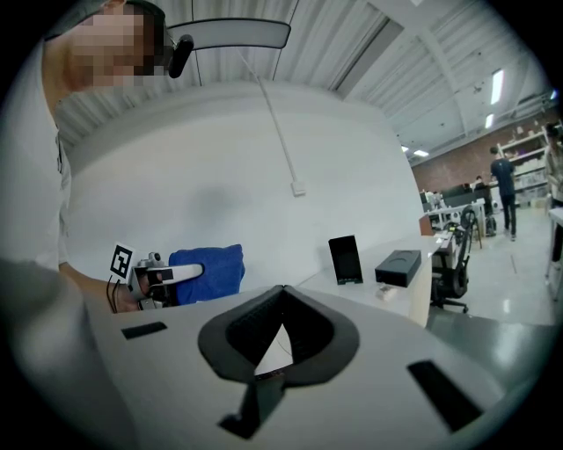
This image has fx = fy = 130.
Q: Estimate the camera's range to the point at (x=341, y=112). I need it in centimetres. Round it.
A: 114 cm
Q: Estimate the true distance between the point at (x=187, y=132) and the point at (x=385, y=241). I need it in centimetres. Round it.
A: 188 cm
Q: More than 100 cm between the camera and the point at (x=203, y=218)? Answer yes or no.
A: no
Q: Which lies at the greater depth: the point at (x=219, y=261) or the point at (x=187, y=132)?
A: the point at (x=187, y=132)
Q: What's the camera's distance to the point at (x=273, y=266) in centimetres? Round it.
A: 78 cm
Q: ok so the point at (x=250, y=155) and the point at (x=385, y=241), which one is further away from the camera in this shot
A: the point at (x=385, y=241)
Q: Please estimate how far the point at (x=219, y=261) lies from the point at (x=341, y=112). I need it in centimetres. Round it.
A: 174 cm
